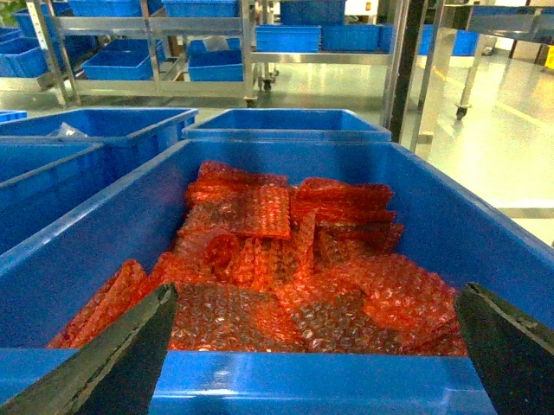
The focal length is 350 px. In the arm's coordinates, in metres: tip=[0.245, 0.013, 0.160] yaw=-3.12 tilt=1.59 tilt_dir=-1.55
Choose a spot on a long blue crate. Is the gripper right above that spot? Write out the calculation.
Long blue crate: pixel (35, 285)
Spot straight below the gripper: (307, 389)
Gap right in the picture ~ -0.164 m
Gap up in the picture ~ 0.087 m
Picture right, in the arm's axes = (cos(yaw), sin(yaw)) = (cos(-3.12), sin(-3.12)) = (-1.000, -0.022)
Picture up, in the arm's axes = (-sin(yaw), cos(yaw)) = (0.022, -1.000)
Move = gap right * picture right + gap up * picture up = -0.164 * (-1.000, -0.022) + 0.087 * (0.022, -1.000) = (0.166, -0.083) m
New position = tip + move = (0.245, 0.013) + (0.166, -0.083) = (0.411, -0.070) m
Length of the move = sqrt(0.166**2 + (-0.083)**2) = 0.186 m
Lined up (within 0.02 m)? 0.186 >= 0.02, so no
